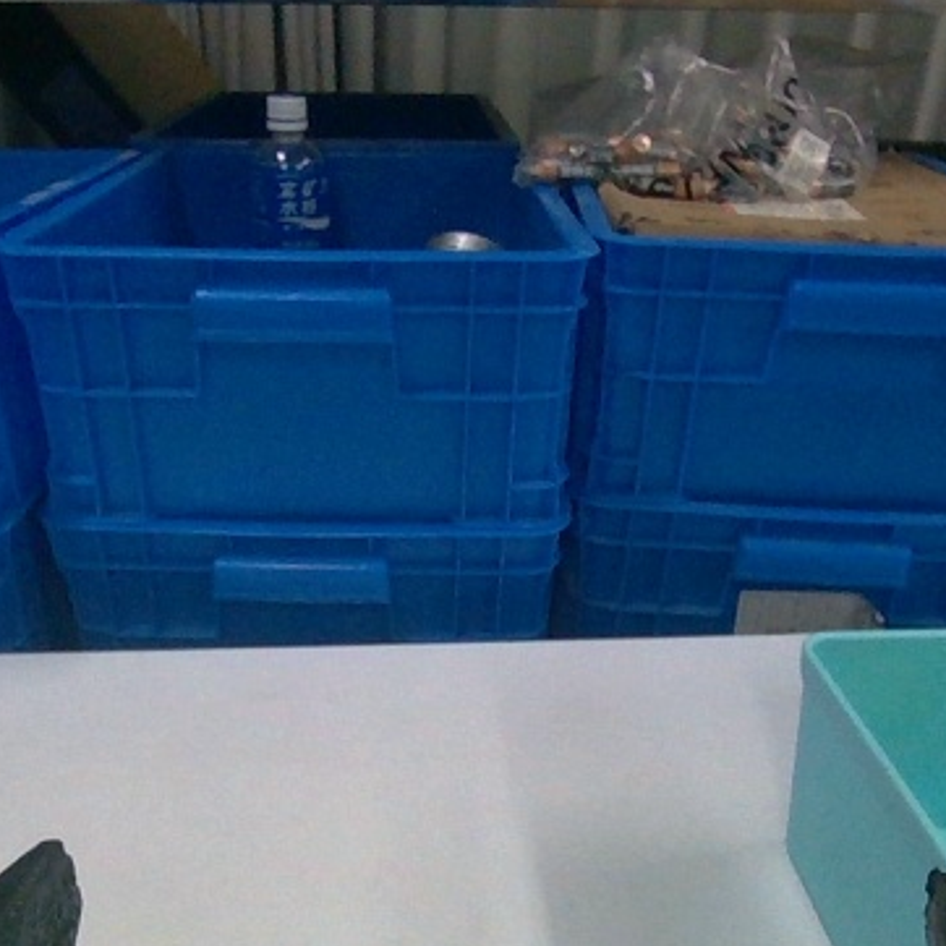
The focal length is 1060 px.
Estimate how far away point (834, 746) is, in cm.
38.3
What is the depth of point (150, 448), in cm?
58.9
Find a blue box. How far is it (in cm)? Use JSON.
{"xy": [892, 787], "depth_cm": 33.6}
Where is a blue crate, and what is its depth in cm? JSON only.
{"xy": [377, 380], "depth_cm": 56.7}
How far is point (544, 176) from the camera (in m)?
0.730
